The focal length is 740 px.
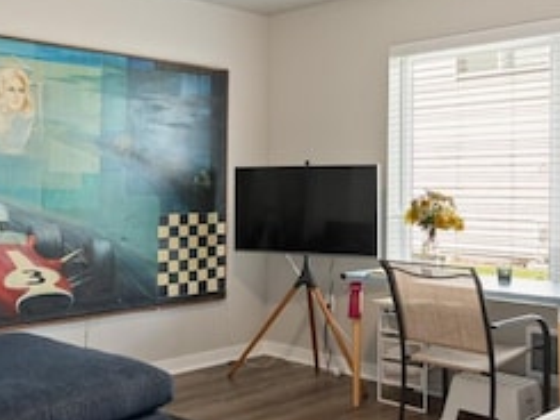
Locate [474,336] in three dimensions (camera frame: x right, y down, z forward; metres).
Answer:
(0.92, 0.62, 3.73)

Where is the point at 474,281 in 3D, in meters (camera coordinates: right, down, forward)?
(0.90, 0.35, 3.66)

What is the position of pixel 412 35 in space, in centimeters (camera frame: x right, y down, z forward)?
(80, -109, 490)

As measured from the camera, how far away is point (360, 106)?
17.0 feet

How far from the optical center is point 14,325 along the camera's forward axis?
13.2ft

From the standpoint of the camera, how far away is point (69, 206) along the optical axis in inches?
171

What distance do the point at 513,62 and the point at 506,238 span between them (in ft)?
3.37

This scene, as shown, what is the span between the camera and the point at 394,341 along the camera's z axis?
461 cm

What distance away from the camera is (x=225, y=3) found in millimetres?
5257

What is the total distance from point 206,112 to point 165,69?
454mm

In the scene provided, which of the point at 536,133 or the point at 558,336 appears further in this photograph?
the point at 536,133

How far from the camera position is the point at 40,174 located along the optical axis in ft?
13.7

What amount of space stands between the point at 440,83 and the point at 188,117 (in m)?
1.63

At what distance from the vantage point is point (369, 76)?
16.8ft

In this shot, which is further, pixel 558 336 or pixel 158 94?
pixel 158 94

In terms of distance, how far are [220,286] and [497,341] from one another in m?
1.88

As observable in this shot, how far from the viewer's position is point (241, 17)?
5490 mm

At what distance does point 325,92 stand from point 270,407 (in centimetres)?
227

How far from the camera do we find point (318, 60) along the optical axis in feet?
17.7

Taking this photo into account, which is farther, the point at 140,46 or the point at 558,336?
the point at 140,46

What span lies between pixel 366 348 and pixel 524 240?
1.28 metres
